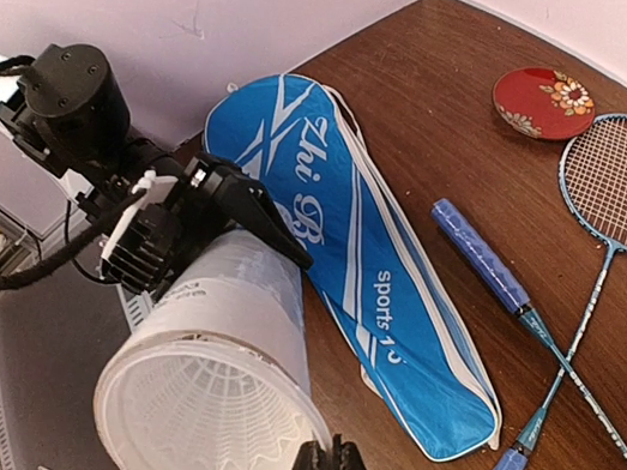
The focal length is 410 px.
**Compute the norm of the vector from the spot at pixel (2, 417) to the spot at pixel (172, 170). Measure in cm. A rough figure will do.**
63 cm

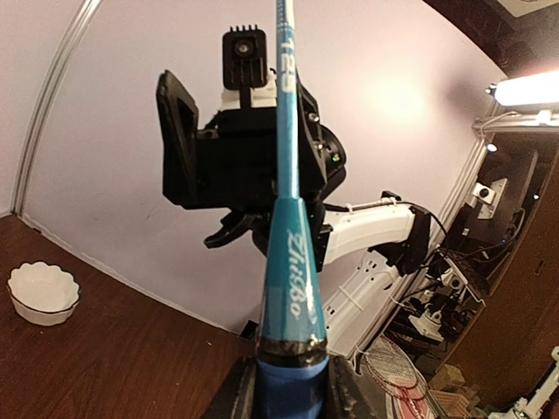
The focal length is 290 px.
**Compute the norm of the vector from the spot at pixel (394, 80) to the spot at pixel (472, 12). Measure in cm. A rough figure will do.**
190 cm

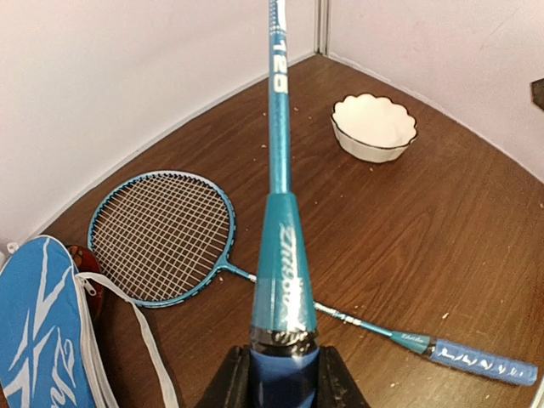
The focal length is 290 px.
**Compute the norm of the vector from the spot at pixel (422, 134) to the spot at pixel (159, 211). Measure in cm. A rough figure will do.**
46 cm

